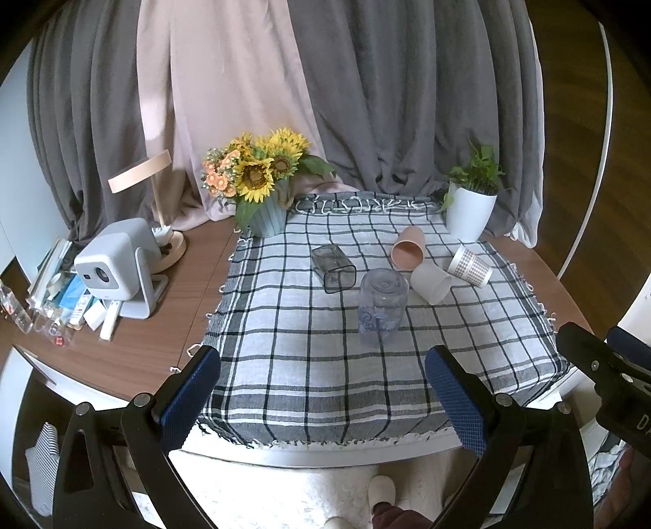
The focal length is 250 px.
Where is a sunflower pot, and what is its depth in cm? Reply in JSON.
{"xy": [267, 221], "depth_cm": 61.5}
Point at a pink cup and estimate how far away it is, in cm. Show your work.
Position in the image: (407, 252)
Endpoints: (397, 240), (424, 257)
Apparent size = sqrt((424 - 397)^2 + (257 - 240)^2) = 32 px
True size ≈ 7.0 cm
Distance = focal length * true size / apparent size = 250 * 7.0 / 32 = 54.7 cm
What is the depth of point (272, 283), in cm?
51.0
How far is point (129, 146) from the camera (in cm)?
55.5
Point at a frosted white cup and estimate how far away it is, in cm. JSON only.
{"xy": [430, 281], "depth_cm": 42.2}
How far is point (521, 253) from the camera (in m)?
0.577
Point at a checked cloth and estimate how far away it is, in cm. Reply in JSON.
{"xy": [299, 377], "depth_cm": 35.4}
